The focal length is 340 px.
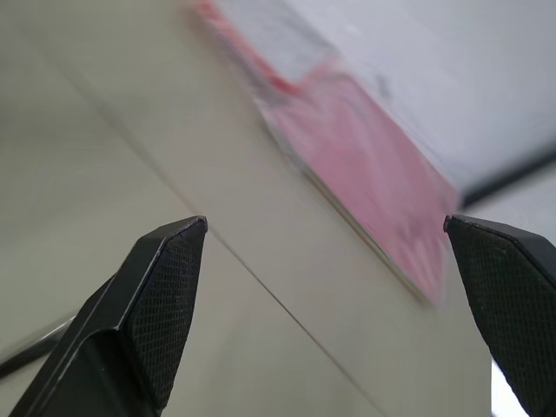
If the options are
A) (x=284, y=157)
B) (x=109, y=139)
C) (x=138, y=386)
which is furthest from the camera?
(x=284, y=157)

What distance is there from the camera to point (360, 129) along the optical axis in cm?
56.0

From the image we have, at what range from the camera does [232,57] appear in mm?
440

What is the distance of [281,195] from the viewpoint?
14.73 inches

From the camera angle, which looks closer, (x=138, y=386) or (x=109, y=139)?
(x=138, y=386)

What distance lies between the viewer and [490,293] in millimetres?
79

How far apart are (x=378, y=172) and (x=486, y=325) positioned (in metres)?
0.461

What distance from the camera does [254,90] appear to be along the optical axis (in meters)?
0.426

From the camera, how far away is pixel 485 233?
0.266 ft

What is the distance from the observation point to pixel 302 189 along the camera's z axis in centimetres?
39.6

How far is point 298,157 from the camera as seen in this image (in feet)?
1.360

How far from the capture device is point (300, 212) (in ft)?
1.245

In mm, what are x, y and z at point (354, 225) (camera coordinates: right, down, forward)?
(100, 21, 418)

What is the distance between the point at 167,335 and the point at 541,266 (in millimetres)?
76

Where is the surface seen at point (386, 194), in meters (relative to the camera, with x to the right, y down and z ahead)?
(0.166, -0.021, 0.503)

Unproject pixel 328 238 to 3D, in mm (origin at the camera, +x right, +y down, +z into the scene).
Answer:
(63, 34, 387)

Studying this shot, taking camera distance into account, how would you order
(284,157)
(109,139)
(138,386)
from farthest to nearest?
(284,157)
(109,139)
(138,386)

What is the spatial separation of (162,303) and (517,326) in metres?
0.073

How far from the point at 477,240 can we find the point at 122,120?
0.301m

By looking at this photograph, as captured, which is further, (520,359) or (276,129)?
(276,129)

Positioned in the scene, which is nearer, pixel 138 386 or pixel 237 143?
pixel 138 386

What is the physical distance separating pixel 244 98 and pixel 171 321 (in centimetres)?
37.7

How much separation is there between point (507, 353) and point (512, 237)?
0.081ft
